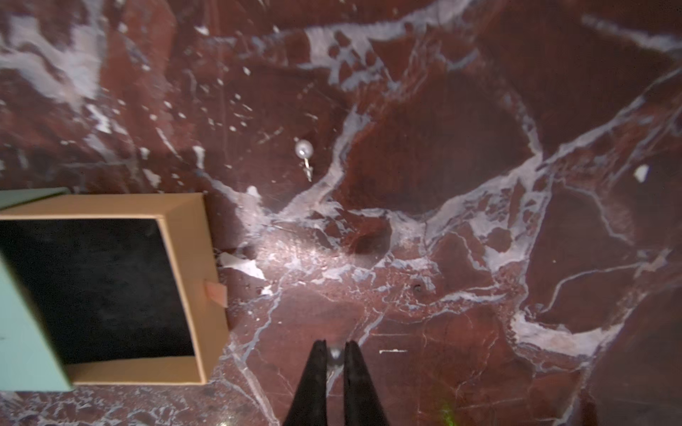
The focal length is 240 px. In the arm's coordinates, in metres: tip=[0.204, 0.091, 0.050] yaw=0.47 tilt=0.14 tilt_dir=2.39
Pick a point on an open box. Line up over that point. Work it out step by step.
Open box: pixel (184, 280)
Where the gripper would land: (339, 281)
Error right in the picture ≈ -0.068 m
Error up in the picture ≈ 0.018 m
Picture right, in the arm's axes = (cos(yaw), sin(yaw)) = (cos(0.47), sin(0.47)) = (0.892, 0.453)
Picture up, in the arm's axes = (-sin(yaw), cos(yaw)) = (-0.453, 0.892)
Move = error right × picture right + error up × picture up = -0.068 × (0.892, 0.453) + 0.018 × (-0.453, 0.892) = (-0.069, -0.015) m
Goal = tip + move = (0.204, 0.091) + (-0.069, -0.015) = (0.135, 0.076) m
Length of the move = √((-0.069)² + (-0.015)²) = 0.071 m
Lined up already (within 0.02 m)? 0.071 ≥ 0.02, so no
